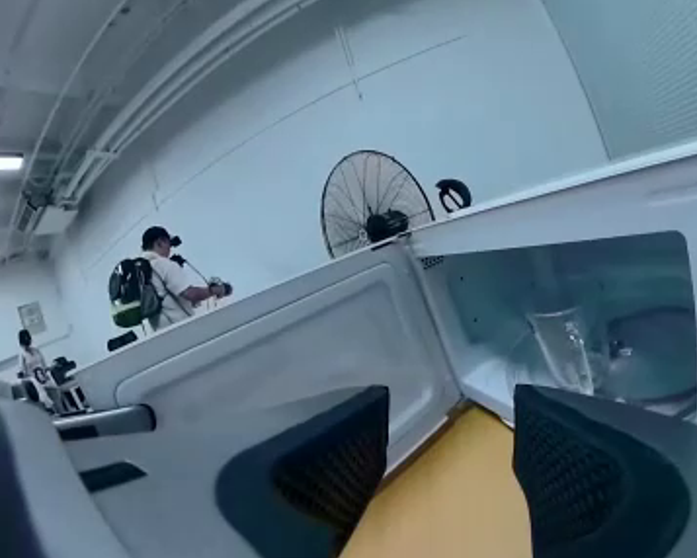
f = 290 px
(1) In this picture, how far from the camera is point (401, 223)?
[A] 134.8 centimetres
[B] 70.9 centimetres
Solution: A
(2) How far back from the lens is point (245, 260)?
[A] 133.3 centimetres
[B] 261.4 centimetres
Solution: B
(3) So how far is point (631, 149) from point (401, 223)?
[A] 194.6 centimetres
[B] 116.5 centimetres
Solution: B
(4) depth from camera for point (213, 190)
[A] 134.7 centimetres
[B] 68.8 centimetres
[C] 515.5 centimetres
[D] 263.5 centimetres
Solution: D
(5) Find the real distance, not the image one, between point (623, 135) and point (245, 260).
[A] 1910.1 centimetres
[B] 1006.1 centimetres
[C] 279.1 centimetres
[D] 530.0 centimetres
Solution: C
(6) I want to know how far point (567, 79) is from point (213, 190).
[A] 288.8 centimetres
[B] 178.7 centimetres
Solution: A
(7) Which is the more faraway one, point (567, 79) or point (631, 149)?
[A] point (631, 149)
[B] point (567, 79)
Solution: B
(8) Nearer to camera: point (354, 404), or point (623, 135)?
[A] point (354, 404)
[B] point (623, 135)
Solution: A
